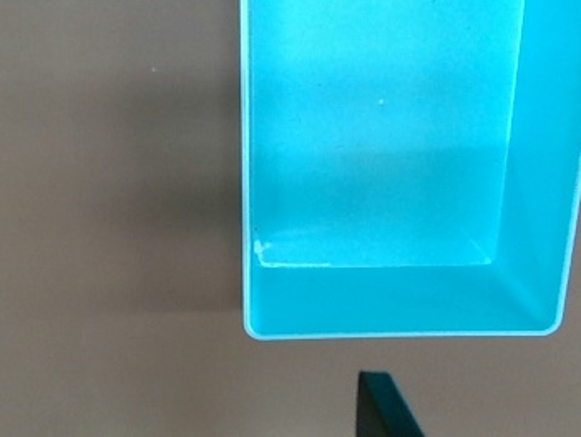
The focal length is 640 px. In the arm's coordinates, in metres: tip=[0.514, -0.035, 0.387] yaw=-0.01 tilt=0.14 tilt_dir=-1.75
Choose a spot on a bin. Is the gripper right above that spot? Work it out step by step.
Bin: pixel (410, 108)
Going straight down, the gripper lands at: (209, 108)
Error right in the image ≈ 0.169 m
Error up in the image ≈ -0.001 m
Image right, in the arm's axes = (cos(yaw), sin(yaw)) = (cos(-0.01), sin(-0.01)) = (1.000, -0.010)
Image up, in the arm's axes = (-sin(yaw), cos(yaw)) = (0.010, 1.000)
Move = error right × image right + error up × image up = 0.169 × (1.000, -0.010) + (-0.001) × (0.010, 1.000) = (0.169, -0.003) m
New position = tip + move = (0.514, -0.035) + (0.169, -0.003) = (0.683, -0.038) m
Distance to move = √(0.169² + (-0.003)²) = 0.169 m
Lined up (within 0.02 m)? 0.169 ≥ 0.02, so no
